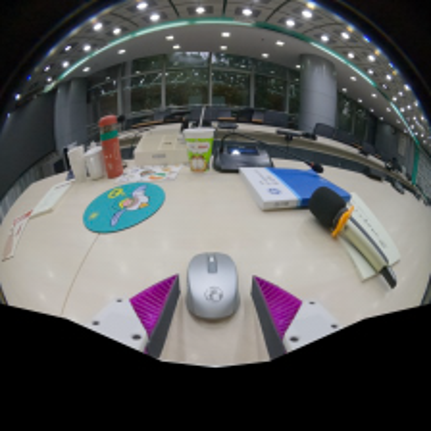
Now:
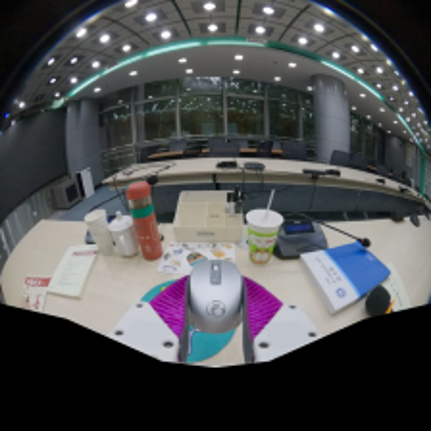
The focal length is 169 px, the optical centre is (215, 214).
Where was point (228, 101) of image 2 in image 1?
[215, 75]
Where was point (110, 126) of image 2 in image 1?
[97, 102]
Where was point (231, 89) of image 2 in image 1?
[221, 64]
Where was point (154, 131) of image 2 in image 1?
[141, 106]
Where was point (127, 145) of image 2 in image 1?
hidden
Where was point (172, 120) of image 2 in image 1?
[159, 94]
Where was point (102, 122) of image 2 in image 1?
[90, 98]
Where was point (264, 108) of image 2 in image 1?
[250, 82]
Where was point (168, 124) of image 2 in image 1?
[155, 98]
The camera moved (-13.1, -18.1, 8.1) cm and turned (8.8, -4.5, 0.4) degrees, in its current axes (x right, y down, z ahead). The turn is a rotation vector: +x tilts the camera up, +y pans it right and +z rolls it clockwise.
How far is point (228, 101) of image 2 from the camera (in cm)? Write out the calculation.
In image 1: (215, 75)
Lens distortion: too large to triangulate
Depth by eye ≈ 417.1 cm
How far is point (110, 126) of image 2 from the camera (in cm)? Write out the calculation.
In image 1: (97, 102)
Lens distortion: too large to triangulate
Depth by eye ≈ 402.0 cm
